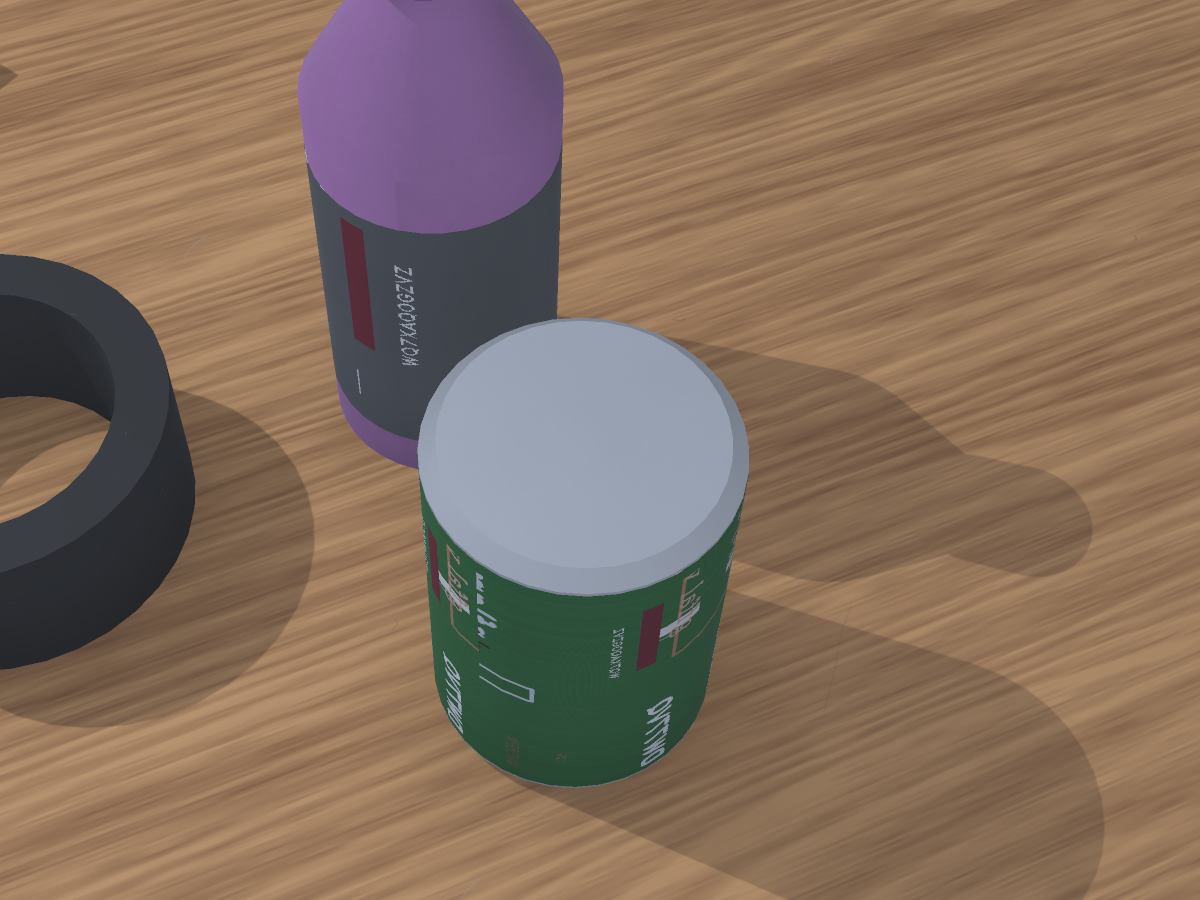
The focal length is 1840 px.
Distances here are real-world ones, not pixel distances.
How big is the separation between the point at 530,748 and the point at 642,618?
0.071m

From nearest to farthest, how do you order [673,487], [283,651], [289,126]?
[673,487] < [283,651] < [289,126]

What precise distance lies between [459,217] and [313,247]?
0.482 ft

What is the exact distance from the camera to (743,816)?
47.5cm

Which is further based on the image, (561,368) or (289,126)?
(289,126)

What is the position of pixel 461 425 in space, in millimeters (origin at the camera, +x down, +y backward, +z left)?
(-5, -406, 31)

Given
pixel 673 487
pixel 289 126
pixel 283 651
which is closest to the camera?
pixel 673 487

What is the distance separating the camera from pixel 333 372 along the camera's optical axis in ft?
1.800

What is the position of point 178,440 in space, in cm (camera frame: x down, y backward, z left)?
(-0.3, -49.6, 11.4)

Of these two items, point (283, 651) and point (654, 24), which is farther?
point (654, 24)

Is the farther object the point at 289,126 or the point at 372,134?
the point at 289,126

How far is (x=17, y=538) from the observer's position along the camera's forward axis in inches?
18.01

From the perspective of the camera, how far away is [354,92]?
0.423m

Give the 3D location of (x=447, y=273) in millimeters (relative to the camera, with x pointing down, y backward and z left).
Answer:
(-44, -456, 38)

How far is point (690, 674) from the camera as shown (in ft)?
1.470

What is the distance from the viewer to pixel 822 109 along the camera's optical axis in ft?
2.024

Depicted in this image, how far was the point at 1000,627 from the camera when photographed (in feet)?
1.670

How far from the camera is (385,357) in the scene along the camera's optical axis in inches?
19.26

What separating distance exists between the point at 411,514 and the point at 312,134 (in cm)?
12.8

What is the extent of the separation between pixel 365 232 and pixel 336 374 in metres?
0.087

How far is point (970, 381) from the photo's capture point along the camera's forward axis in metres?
0.556

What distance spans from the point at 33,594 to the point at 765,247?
250 mm

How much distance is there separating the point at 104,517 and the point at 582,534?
14.0 cm
